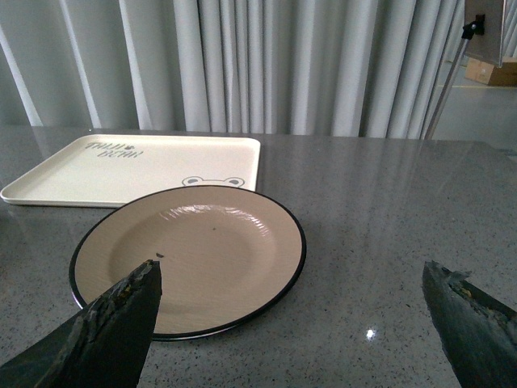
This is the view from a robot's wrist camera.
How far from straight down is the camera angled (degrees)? 60
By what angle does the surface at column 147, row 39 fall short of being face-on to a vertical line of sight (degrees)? 89
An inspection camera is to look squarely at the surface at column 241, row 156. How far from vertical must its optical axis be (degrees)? 1
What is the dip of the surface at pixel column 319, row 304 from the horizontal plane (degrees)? 0
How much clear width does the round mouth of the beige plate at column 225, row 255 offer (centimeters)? 20.1
